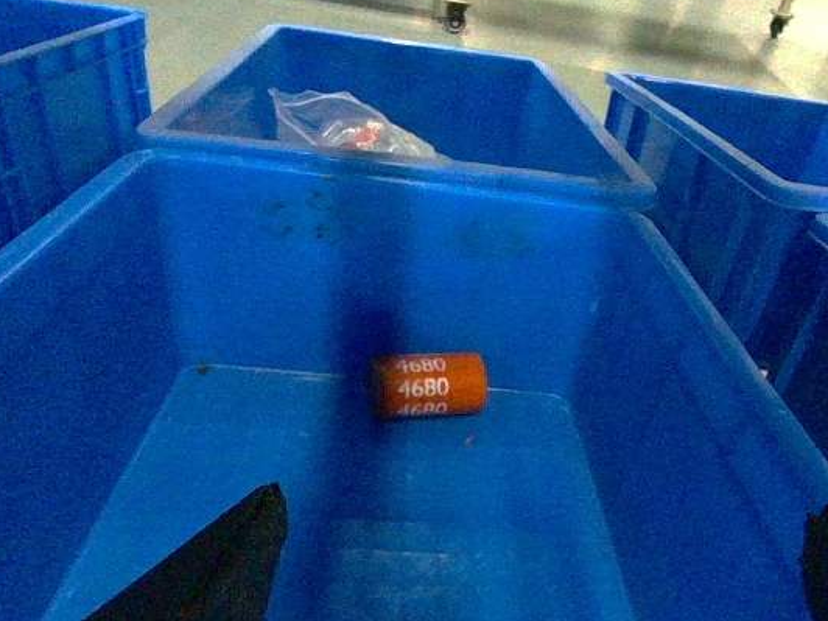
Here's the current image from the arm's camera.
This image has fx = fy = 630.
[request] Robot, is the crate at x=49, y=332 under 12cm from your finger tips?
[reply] No.
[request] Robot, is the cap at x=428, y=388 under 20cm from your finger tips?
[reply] No.
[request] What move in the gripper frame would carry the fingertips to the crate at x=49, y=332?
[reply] Left 20.2cm, down 6.0cm, forward 17.3cm.
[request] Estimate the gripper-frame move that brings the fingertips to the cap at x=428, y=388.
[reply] Left 3.9cm, down 16.4cm, forward 29.2cm.
